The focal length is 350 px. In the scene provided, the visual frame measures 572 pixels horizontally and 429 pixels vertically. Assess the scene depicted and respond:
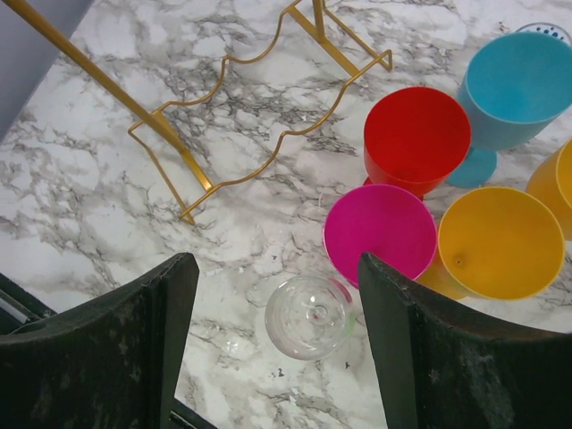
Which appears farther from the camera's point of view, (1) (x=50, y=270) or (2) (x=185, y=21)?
(2) (x=185, y=21)

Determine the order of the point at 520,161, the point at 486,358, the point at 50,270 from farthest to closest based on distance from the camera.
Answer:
the point at 50,270
the point at 520,161
the point at 486,358

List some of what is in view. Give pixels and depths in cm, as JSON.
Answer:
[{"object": "marble table", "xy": [89, 206], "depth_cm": 52.1}]

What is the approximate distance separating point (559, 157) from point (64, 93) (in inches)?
26.93

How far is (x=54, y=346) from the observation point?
0.199 ft

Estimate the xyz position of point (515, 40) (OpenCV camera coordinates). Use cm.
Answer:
(18.7, -14.6, 28.6)

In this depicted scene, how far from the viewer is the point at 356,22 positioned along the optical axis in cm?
50.6

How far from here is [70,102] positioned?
22.70 inches

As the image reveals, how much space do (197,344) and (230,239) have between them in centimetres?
13.9

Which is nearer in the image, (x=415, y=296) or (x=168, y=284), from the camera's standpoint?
(x=415, y=296)

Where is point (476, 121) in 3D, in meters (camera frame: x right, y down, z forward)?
(0.155, -0.078, 0.286)

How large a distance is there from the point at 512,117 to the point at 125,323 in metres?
0.37

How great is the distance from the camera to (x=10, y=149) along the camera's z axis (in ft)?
1.90

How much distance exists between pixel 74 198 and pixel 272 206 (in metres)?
0.31

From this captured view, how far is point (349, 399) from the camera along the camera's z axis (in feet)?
1.29

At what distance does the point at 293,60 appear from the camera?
1.679 ft

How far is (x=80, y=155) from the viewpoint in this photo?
1.793ft

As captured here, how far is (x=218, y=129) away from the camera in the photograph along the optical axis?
1.669ft
